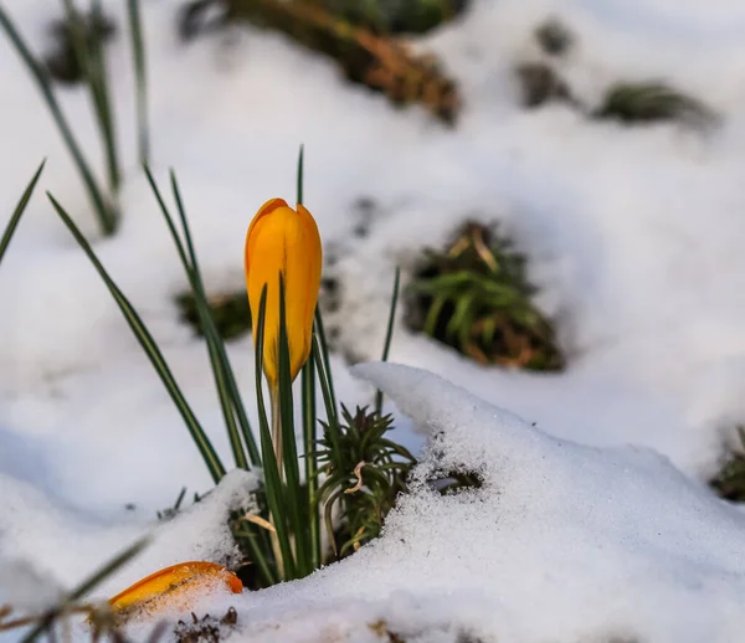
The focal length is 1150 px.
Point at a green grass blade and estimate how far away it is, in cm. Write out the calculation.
Location: (308, 432)
Endpoints: (301, 145), (316, 566)
Apparent span = sqrt((316 - 301)**2 + (566 - 145)**2) = 421 px
Actual span ~ 8.4 cm
Depth = focal length * actual span / apparent span = 1150 * 8.4 / 421 = 22.9 cm
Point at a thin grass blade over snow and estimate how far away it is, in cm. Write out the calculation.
Location: (149, 349)
Endpoints: (47, 193), (224, 473)
Apparent span = sqrt((224 - 47)**2 + (473 - 193)**2) = 331 px
Actual span ~ 6.5 cm
Depth = focal length * actual span / apparent span = 1150 * 6.5 / 331 = 22.6 cm
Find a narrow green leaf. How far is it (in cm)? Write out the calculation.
Location: (291, 447)
Endpoints: (281, 273), (301, 576)
Apparent span = sqrt((301 - 281)**2 + (576 - 273)**2) = 304 px
Actual span ~ 5.4 cm
Depth = focal length * actual span / apparent span = 1150 * 5.4 / 304 = 20.4 cm
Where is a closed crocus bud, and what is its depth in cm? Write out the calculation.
Location: (298, 273)
Endpoints: (276, 385), (281, 199)
Apparent span = sqrt((281 - 276)**2 + (385 - 199)**2) = 186 px
Actual span ~ 3.1 cm
Depth = focal length * actual span / apparent span = 1150 * 3.1 / 186 = 19.2 cm
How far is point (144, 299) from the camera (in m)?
0.314
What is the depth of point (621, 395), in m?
0.303
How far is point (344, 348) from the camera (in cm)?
30.7
